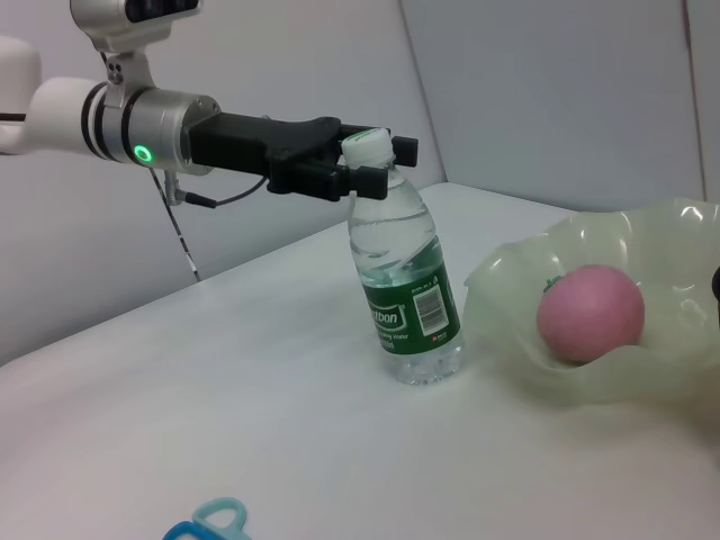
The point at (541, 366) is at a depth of 39 cm.
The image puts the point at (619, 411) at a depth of 40 cm.
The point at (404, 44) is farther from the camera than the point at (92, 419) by 29 cm.
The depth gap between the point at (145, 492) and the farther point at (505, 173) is 33 cm.
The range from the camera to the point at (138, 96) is 47 cm.
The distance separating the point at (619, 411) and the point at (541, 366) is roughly 6 cm.
